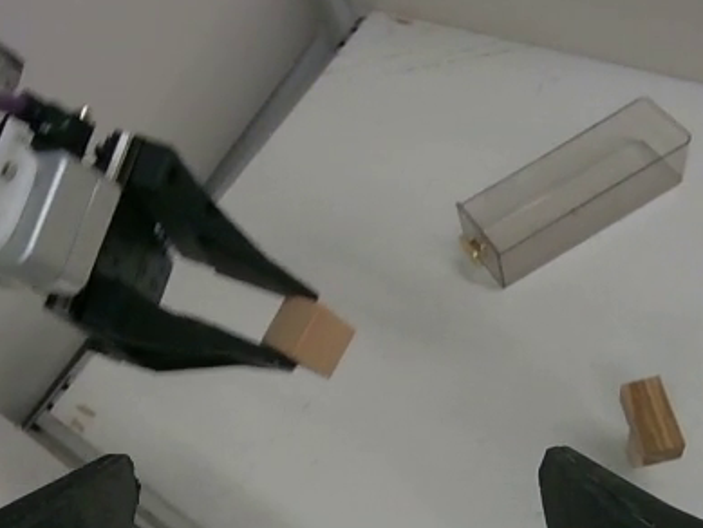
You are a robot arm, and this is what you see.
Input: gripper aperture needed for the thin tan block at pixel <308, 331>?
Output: Just about 0.039 m.
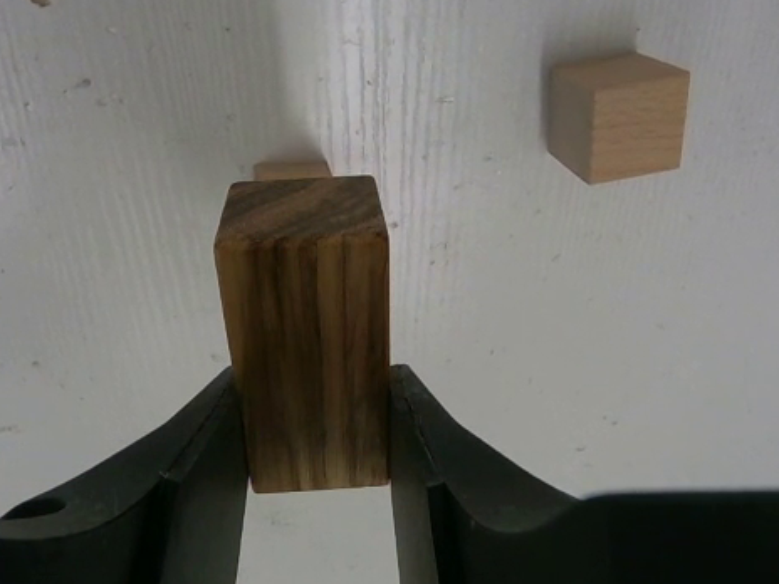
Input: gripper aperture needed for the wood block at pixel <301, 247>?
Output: Just about 0.029 m.
